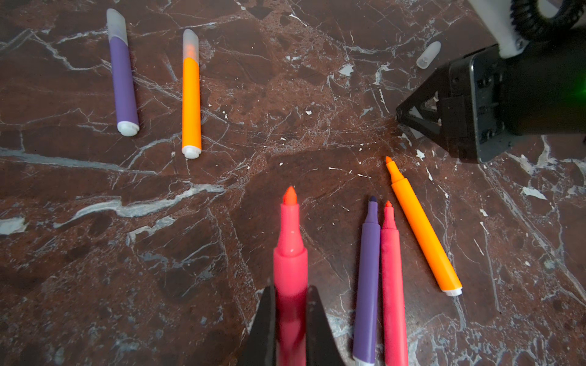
the slim pink-red plastic pen @ column 290, row 253 z-depth:
3.3 inches
depth at the spot at pixel column 146, row 330:
5.7 inches
distant one of the spot at pixel column 350, row 47, the spot at pixel column 370, row 195:
the spot at pixel column 350, row 47
straight-line distance the slim pink-red plastic pen @ column 290, row 253 to the spot at pixel column 146, row 330:
5.4 inches
depth at the spot at pixel column 269, row 237:
6.8 inches
